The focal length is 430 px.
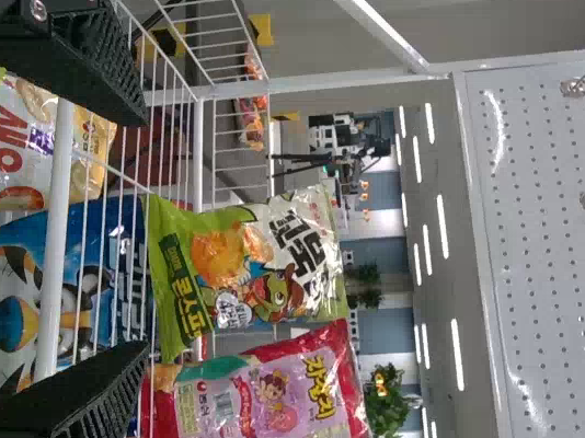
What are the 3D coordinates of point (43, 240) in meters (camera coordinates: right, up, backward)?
(-0.265, -0.023, -0.473)

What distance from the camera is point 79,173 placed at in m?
0.566

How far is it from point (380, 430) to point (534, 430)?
22.431 feet

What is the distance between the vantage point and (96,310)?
1.559 feet

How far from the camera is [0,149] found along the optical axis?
503 mm

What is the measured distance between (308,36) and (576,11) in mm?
1295

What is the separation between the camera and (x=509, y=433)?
0.429 meters

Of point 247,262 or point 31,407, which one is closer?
point 31,407

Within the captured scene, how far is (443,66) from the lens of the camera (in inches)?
21.49

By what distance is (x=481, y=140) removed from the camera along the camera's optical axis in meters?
0.517

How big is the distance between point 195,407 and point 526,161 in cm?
45.7

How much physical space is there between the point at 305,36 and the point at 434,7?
62.0 centimetres

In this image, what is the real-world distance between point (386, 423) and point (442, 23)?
604.6 centimetres

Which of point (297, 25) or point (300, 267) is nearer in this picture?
point (300, 267)

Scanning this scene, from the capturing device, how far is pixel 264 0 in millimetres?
1940

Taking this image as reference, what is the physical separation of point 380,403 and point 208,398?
271.72 inches

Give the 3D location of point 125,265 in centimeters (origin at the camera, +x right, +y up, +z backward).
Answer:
(-18.6, -5.2, -49.1)

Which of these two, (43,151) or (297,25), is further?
(297,25)

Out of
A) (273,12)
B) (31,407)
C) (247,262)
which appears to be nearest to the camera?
(31,407)

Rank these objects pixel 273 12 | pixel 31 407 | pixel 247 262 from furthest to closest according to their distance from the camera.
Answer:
pixel 273 12 → pixel 247 262 → pixel 31 407

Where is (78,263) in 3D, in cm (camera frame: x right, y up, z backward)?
(-22.9, -4.8, -47.5)

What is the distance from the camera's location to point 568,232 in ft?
1.542

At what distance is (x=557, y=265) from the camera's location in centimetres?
46.4
